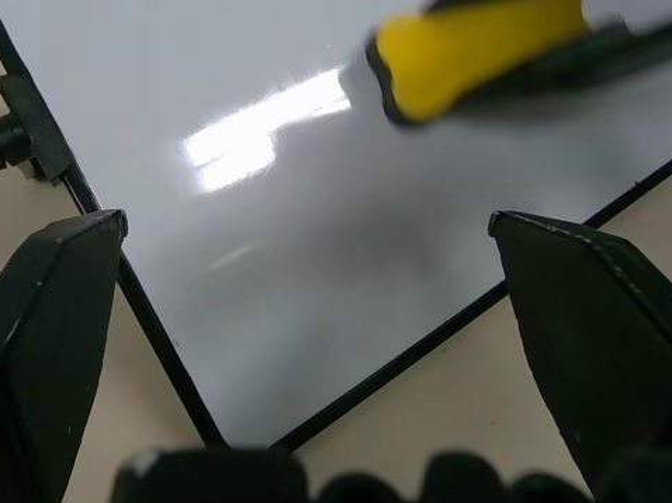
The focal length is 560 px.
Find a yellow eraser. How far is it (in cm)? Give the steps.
Location: (432, 56)
Edge pixels: (380, 79), (582, 12)
Span in pixels = √((582 - 380)² + (79 - 12)²) = 213 px
Physical span ≈ 6.5 cm
Depth = focal length · physical span / span in pixels = 560 · 6.5 / 213 = 17.1 cm
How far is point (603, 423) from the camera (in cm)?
7.2
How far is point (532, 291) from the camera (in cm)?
9.3
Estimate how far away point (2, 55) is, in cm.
15.3
